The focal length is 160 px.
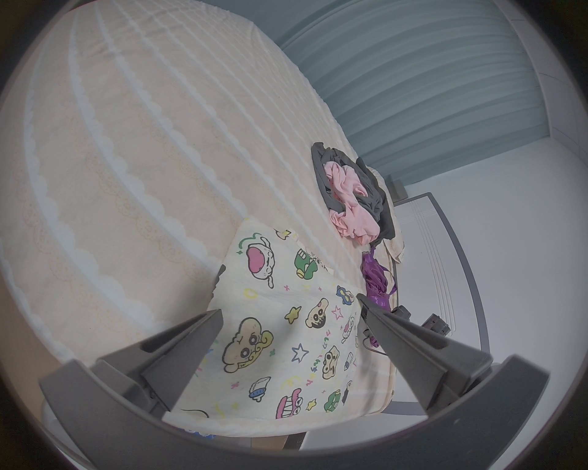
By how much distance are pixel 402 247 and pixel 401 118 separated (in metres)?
1.100

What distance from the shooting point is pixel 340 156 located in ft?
1.631

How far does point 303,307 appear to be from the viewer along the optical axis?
182 mm

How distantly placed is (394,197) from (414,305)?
1019 mm

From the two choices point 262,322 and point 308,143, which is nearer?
point 262,322

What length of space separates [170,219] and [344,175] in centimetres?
42.7

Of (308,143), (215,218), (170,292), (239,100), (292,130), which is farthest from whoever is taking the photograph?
(308,143)

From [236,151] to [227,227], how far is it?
121 millimetres

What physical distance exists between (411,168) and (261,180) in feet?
5.736

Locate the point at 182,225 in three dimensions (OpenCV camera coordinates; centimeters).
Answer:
(-10.6, -0.9, 13.3)

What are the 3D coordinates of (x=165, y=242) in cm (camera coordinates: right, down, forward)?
(-11.3, 0.7, 11.7)

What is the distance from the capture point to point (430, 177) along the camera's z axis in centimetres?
122.3

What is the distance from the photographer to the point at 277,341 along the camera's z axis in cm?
14.4

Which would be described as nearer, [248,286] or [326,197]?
[248,286]

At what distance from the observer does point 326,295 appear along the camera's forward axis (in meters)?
0.229

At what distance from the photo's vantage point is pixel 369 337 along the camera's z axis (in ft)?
1.281

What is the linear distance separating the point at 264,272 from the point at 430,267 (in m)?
1.001

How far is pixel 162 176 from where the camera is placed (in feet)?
0.411

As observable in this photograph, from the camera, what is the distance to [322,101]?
86.8cm

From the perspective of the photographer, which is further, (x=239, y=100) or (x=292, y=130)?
(x=292, y=130)

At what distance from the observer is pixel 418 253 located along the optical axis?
0.834 m

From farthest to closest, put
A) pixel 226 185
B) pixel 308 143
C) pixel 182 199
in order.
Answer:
1. pixel 308 143
2. pixel 226 185
3. pixel 182 199

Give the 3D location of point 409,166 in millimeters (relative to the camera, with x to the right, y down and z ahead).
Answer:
(1169, -693, 1304)
